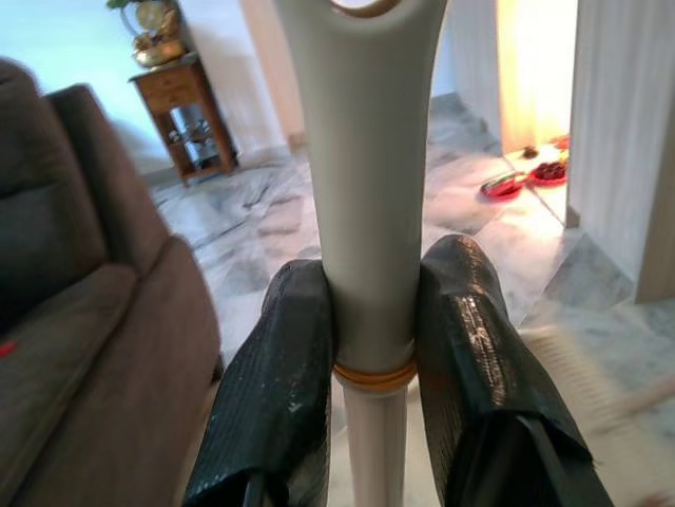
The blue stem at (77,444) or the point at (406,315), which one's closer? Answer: I can't spot any blue stem.
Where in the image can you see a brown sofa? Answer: (84,318)
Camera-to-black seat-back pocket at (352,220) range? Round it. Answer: I don't see a black seat-back pocket.
